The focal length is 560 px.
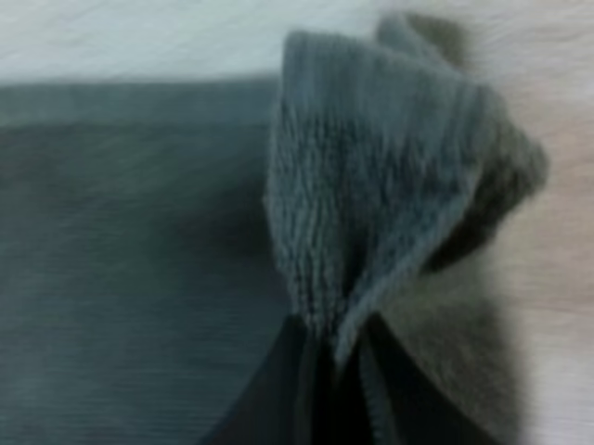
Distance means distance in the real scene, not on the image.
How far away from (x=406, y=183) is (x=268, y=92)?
2.21 inches

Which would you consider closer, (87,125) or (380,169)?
(380,169)

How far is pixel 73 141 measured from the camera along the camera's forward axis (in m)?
0.164

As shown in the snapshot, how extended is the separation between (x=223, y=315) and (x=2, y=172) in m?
0.079

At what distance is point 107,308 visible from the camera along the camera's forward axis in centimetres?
16.3

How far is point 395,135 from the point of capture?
12.3cm

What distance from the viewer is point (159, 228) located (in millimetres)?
161

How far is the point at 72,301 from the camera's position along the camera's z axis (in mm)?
165

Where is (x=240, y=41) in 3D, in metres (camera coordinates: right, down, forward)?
(-0.021, -0.063, 0.189)

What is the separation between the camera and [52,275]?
166 mm

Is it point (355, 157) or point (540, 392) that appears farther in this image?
point (540, 392)

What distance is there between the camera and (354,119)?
0.125 m

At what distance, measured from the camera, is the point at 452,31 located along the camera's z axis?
0.178 meters

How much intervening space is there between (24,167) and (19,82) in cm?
3.1

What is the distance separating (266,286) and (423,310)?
4.3cm

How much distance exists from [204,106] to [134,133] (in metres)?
0.022

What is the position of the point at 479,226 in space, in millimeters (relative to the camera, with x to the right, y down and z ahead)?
(44, -1, 144)

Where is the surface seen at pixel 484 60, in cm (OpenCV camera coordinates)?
(5.6, -5.3, 17.7)

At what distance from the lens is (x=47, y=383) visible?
165 millimetres

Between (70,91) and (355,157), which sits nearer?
(355,157)

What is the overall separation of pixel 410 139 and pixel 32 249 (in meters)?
0.115
